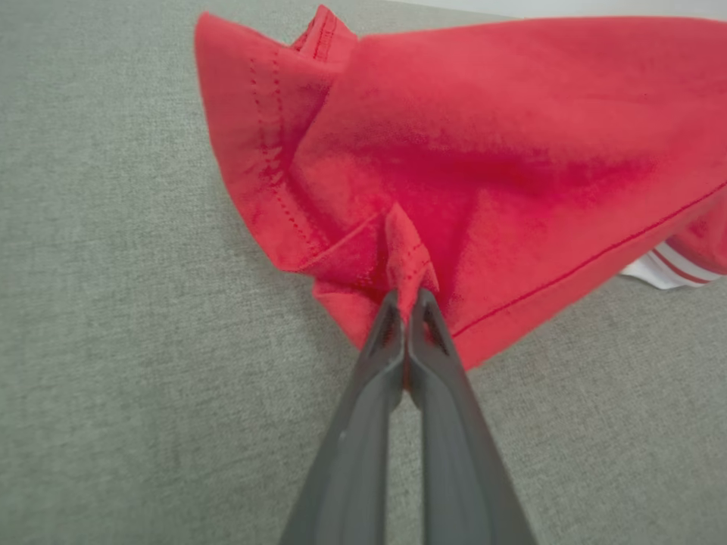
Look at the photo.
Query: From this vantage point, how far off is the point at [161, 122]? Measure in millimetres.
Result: About 163 millimetres.
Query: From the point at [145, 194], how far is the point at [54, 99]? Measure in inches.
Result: Close to 3 inches.
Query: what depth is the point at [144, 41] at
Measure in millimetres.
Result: The camera is 199 millimetres from the point at [144, 41].
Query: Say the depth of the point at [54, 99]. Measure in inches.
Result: Somewhere near 6 inches.
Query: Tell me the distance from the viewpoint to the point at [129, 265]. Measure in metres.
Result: I'd say 0.13 metres.
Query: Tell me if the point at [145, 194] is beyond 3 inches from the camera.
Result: Yes.
